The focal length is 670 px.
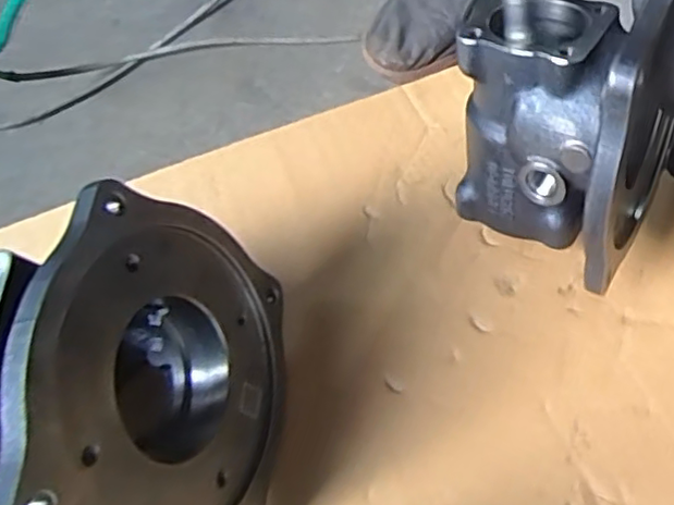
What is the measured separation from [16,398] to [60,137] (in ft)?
1.66

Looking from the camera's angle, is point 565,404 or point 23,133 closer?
point 565,404

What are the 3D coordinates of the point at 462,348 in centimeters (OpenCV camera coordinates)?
(7.3, 5.4, 38.6)

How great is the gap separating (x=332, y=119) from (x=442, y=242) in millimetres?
134

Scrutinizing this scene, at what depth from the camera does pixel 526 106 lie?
12.65 inches

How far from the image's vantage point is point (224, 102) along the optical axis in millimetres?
687

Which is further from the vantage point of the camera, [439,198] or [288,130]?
[288,130]

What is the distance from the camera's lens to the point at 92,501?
0.907 feet

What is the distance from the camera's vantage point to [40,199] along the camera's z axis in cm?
68.8

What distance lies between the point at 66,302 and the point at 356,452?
0.17 meters

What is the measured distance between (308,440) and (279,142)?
209 millimetres

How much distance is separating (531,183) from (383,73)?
0.34 meters

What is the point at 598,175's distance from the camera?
273mm

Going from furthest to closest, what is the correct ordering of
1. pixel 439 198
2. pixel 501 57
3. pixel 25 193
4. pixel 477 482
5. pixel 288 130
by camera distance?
pixel 25 193
pixel 288 130
pixel 439 198
pixel 477 482
pixel 501 57

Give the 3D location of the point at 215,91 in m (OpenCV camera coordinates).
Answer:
(-0.120, -0.165, 0.697)

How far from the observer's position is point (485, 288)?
40.1 centimetres

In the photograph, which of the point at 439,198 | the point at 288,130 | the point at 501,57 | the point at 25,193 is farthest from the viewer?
the point at 25,193

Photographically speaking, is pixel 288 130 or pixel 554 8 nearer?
pixel 554 8

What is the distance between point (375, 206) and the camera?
443 millimetres

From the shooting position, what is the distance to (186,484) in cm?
32.4

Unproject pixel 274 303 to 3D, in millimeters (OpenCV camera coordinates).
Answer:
(-33, 27, 398)

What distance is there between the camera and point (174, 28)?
0.75 meters

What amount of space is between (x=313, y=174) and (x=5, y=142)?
1.302 ft
